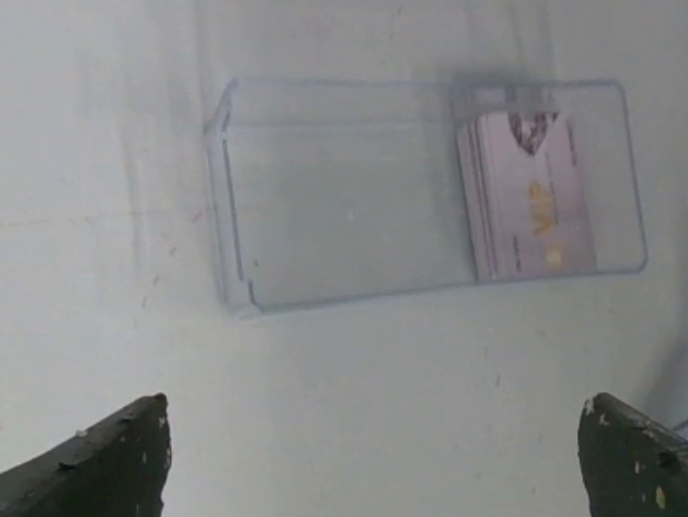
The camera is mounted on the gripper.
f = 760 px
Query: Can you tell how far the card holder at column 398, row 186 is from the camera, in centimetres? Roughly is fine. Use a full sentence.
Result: From the lens, the card holder at column 398, row 186 is about 39 centimetres away.
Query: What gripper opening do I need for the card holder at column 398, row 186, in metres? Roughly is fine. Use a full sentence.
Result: For the card holder at column 398, row 186, the width is 0.11 metres.
